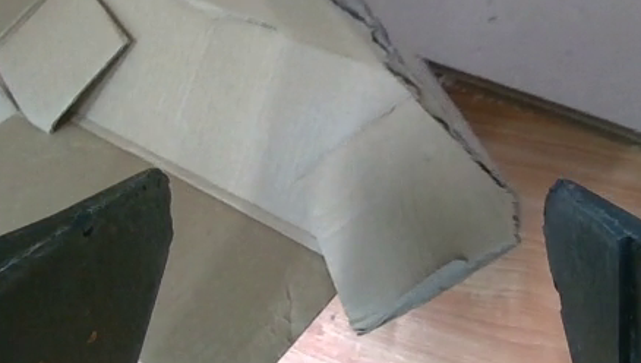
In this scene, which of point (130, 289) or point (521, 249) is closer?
point (130, 289)

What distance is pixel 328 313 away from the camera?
0.749 feet

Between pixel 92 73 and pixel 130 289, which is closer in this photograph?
pixel 130 289

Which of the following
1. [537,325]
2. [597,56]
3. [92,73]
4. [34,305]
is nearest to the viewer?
[34,305]

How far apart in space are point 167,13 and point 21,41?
8.0 centimetres

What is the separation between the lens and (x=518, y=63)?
172 millimetres

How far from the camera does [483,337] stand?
0.670ft

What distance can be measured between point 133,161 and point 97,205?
0.473 ft

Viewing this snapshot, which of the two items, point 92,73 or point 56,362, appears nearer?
point 56,362

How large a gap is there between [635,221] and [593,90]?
67 millimetres

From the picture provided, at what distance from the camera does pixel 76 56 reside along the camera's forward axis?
0.914 feet

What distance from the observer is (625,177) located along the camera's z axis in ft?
0.611

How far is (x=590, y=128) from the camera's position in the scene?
7.53 inches

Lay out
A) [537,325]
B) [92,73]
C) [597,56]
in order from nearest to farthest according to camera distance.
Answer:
[597,56] → [537,325] → [92,73]

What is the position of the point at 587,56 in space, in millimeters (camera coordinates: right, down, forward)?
(75, -35, 168)

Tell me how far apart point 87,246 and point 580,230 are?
0.090m

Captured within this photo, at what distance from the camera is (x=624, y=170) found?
18.7cm

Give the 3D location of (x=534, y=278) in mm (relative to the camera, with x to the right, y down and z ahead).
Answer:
(68, 31, 198)

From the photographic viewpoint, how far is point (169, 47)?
0.259 metres

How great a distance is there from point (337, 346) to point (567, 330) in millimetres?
108

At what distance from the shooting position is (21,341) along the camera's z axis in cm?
9.6

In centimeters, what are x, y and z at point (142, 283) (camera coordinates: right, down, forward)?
(-3.7, 2.1, 13.9)
